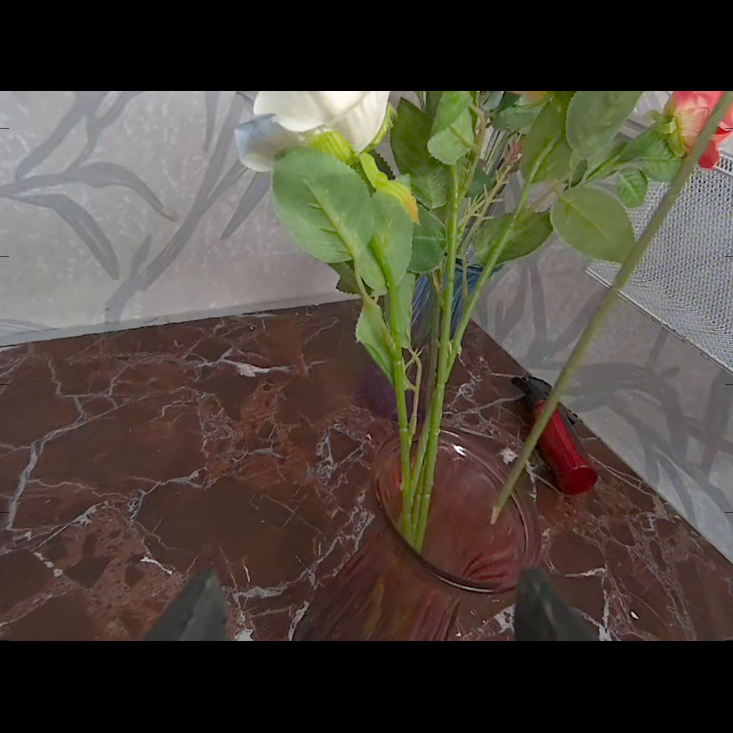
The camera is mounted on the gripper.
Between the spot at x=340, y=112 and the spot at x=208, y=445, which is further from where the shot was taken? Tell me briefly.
I'd go with the spot at x=208, y=445.
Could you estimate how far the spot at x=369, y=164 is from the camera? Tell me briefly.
About 22.1 cm.
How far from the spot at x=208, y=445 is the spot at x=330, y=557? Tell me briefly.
approx 16.1 cm
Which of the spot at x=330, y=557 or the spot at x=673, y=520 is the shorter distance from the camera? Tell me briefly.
The spot at x=330, y=557, it seems.
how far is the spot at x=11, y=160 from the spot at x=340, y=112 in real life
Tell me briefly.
The distance is about 44.9 cm.
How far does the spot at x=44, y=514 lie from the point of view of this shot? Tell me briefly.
Estimated at 44.0 cm.
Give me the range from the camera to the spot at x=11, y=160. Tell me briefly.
That's 48.0 cm.
